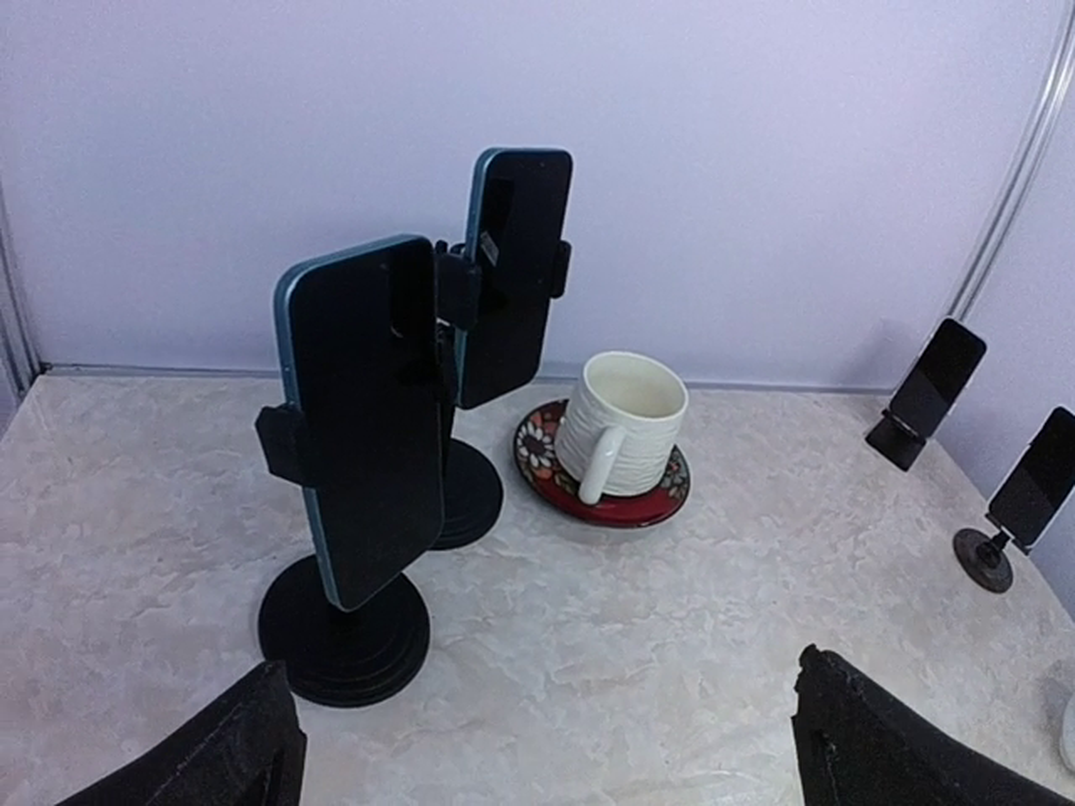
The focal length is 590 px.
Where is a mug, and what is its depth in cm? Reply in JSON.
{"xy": [617, 432], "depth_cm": 44.1}
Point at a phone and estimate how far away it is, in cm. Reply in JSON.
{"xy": [356, 309], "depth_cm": 18.8}
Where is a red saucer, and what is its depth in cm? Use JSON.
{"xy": [650, 507], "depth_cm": 48.0}
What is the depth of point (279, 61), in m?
0.385
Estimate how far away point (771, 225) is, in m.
0.590
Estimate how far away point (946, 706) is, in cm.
37.6
